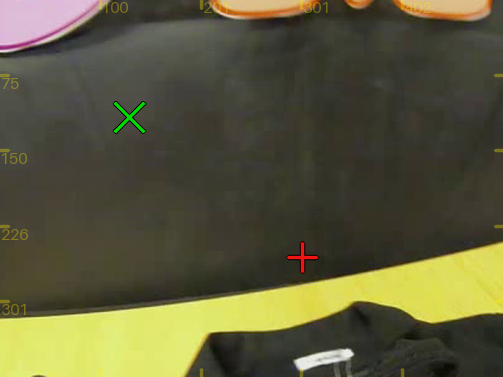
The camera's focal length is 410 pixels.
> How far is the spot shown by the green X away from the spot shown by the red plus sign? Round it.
11 inches
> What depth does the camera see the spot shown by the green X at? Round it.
16 inches
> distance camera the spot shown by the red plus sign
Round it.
19 inches
